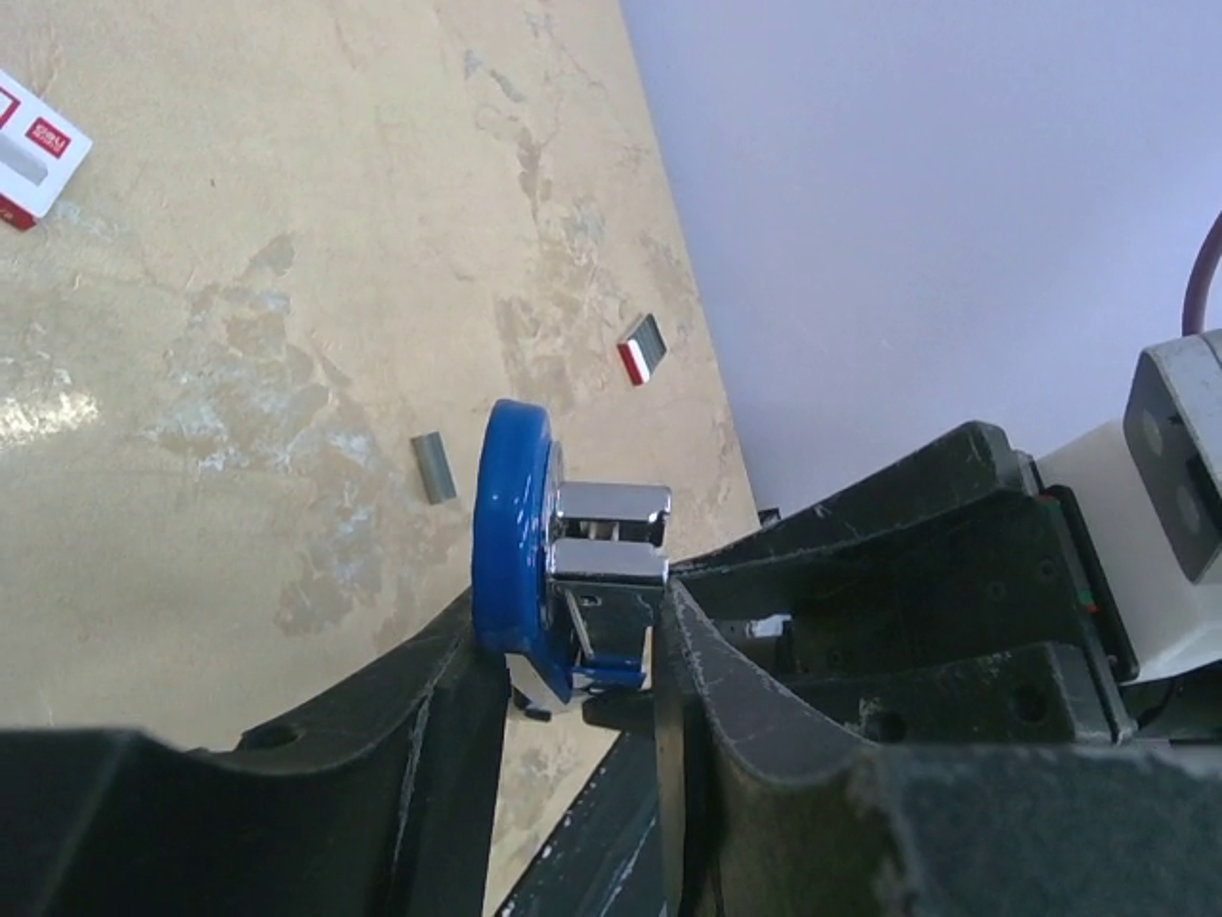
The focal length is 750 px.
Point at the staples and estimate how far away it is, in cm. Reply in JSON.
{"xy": [436, 467], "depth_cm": 38.2}
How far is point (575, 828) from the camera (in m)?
0.43
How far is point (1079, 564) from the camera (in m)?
0.18
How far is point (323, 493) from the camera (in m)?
0.32
